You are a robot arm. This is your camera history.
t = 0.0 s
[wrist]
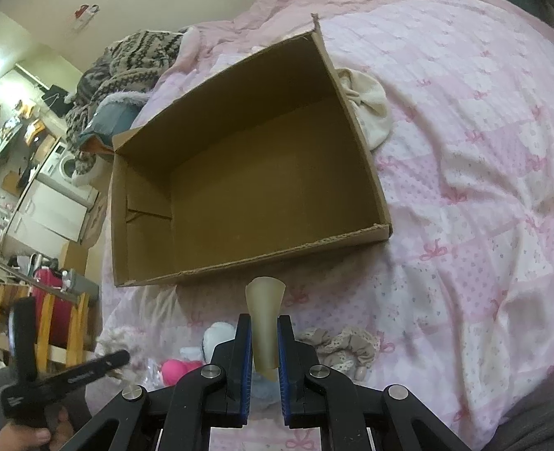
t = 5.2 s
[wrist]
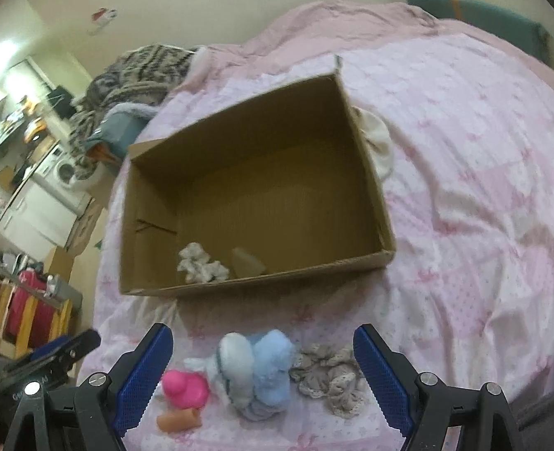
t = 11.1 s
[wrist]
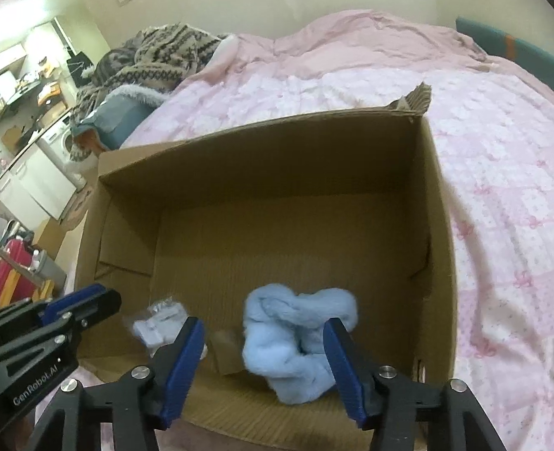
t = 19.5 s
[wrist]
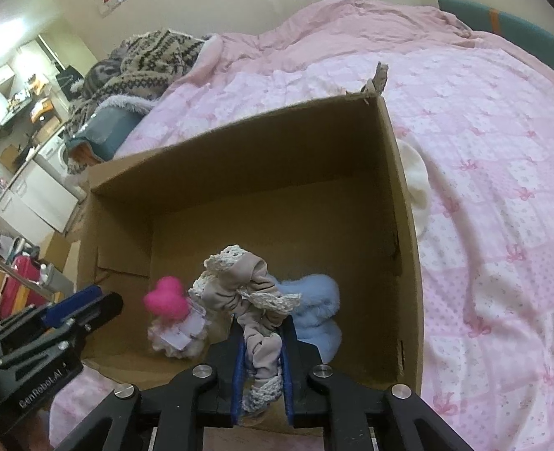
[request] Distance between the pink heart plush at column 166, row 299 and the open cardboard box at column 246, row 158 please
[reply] 5.6 inches
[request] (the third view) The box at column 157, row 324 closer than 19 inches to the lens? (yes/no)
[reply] Yes.
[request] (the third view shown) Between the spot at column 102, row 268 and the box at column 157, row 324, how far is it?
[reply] Looks like 3.2 inches.
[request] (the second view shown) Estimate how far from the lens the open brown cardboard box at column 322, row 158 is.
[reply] Its depth is about 12.2 inches.
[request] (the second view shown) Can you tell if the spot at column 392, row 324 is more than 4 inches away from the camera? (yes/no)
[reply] Yes.
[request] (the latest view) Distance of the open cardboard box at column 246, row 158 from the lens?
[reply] Roughly 7.8 inches from the viewpoint.
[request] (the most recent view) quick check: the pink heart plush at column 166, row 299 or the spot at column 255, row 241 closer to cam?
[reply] The pink heart plush at column 166, row 299, by the look of it.
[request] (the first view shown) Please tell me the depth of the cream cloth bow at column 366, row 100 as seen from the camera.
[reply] Maybe 11.3 inches.
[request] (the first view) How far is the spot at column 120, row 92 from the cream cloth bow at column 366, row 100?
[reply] Just about 27.7 inches.
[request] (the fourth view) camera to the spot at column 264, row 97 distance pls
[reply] Estimated at 23.2 inches.
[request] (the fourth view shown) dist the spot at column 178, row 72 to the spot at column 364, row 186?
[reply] It's about 31.9 inches.
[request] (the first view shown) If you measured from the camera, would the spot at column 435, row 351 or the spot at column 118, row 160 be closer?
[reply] The closer one is the spot at column 435, row 351.
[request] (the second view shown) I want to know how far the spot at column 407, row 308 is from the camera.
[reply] 7.6 inches.
